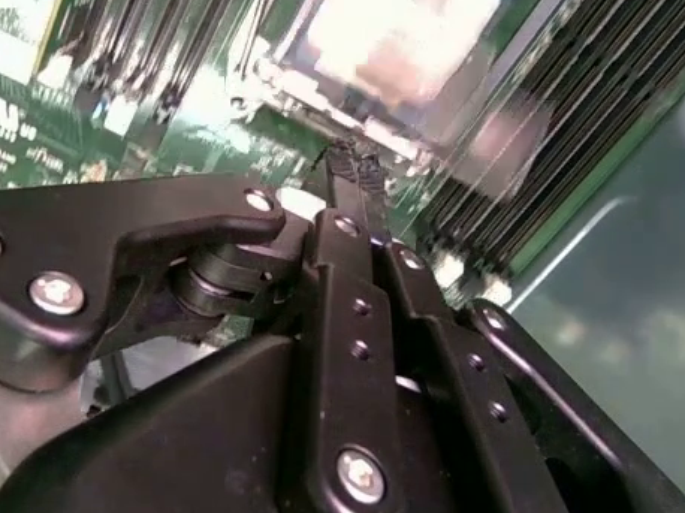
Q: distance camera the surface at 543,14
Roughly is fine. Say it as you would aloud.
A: Seventeen centimetres.
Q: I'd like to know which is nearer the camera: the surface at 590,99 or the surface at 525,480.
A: The surface at 525,480.
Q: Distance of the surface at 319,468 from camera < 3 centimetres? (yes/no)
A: No.
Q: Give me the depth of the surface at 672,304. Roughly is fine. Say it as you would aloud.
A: Seventeen centimetres.
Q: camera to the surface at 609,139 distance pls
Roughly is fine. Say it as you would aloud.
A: Nineteen centimetres.
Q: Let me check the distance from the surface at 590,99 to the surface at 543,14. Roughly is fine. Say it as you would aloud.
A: Three centimetres.
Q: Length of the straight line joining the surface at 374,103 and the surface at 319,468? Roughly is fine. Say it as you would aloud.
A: Thirteen centimetres.
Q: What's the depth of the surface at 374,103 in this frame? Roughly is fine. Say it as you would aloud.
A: Eighteen centimetres.
